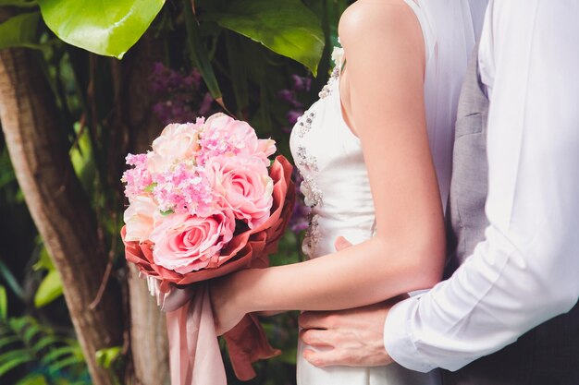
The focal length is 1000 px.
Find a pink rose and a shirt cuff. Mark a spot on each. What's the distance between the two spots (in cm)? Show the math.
Pink rose: pixel (190, 240), depth ≈ 138.5 cm
Shirt cuff: pixel (404, 336), depth ≈ 134.2 cm
Difference across the image ≈ 31.7 cm
Depth difference = 138.5 − 134.2 = 4.3 cm
Distance = √(difference across the image² + depth difference²) = √(31.7² + 4.3²) = 32.0 cm
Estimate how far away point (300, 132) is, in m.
1.520
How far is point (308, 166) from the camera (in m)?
1.507
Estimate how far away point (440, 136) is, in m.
1.416
